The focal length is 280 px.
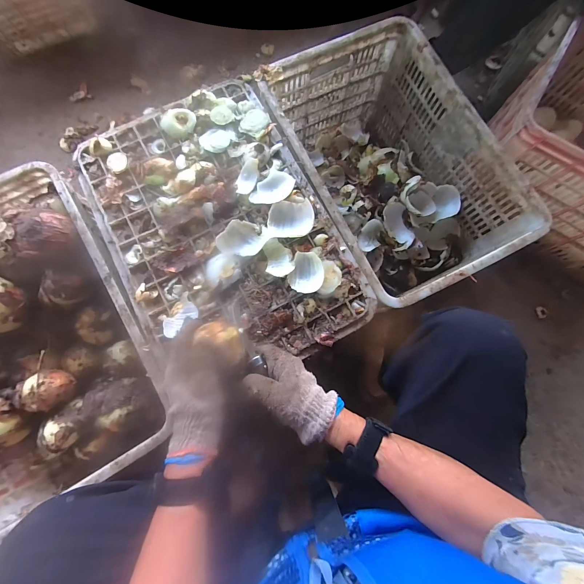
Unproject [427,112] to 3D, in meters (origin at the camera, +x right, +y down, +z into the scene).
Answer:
(0.313, -0.415, 0.647)

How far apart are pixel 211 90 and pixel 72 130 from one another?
1.901 ft

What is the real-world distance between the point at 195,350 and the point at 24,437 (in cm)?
43.4

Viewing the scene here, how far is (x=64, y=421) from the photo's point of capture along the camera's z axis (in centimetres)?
47.8

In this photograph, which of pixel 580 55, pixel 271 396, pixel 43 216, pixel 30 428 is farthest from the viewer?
pixel 580 55

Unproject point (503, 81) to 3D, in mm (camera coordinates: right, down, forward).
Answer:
(681, -678, 902)

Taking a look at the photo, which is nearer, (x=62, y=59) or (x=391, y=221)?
(x=391, y=221)

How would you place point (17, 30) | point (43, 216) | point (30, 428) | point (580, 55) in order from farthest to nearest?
point (17, 30) → point (580, 55) → point (30, 428) → point (43, 216)

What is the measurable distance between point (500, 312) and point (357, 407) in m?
0.48

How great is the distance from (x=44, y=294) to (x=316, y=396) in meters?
0.48

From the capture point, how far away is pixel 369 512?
30.4 cm

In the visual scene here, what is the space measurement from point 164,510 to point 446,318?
0.36 metres

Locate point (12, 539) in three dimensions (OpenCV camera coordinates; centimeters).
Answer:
(-29.7, 26.4, 29.8)

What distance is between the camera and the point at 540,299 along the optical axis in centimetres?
75.4

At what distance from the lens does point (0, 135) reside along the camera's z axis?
2.659 feet

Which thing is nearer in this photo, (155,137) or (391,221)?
(155,137)

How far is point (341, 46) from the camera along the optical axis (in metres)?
0.59

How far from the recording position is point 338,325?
0.43 m

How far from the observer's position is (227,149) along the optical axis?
0.49 metres

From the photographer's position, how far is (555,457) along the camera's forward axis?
2.076 feet

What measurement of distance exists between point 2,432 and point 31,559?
0.842 feet

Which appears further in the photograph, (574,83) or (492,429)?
(574,83)

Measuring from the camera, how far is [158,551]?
0.809ft
